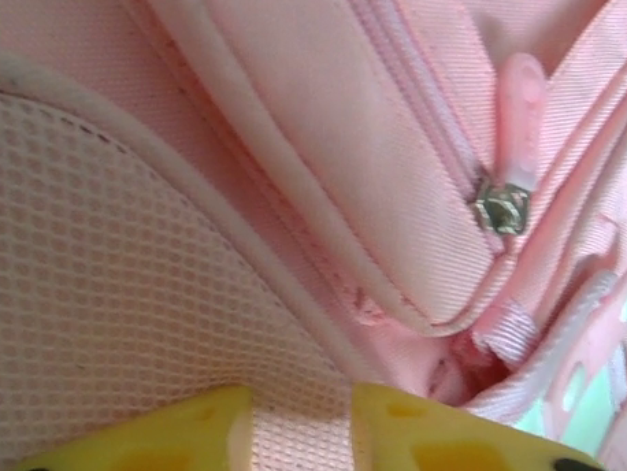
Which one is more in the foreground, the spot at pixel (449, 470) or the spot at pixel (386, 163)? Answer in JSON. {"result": "spot at pixel (449, 470)"}
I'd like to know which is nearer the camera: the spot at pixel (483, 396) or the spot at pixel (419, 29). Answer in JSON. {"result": "spot at pixel (419, 29)"}
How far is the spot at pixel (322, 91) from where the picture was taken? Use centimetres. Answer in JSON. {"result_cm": 9.0}
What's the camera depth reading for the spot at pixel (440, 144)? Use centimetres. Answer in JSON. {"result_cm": 10.4}
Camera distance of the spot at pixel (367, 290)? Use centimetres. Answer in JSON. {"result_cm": 10.6}
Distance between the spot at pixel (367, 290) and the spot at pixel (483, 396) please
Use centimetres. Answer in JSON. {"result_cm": 3.9}
